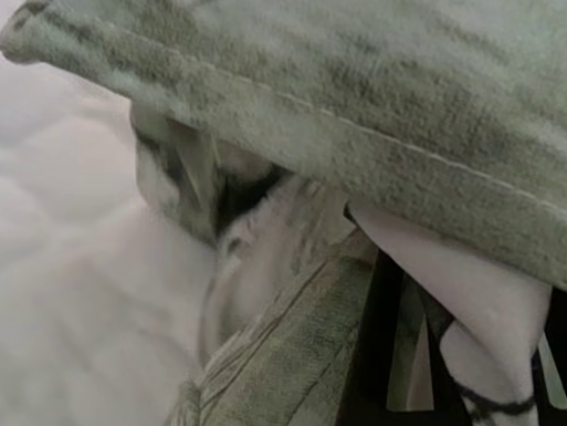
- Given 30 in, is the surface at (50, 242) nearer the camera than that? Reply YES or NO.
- YES
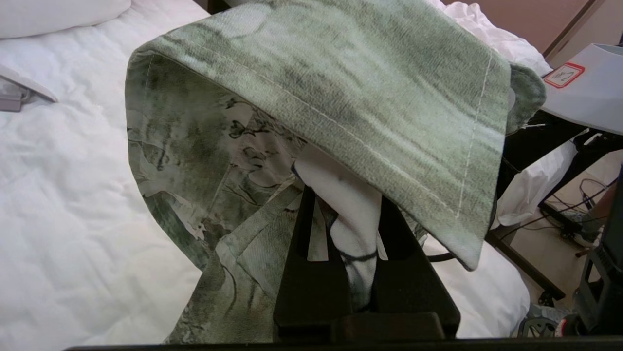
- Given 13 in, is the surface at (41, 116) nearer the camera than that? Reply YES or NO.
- NO
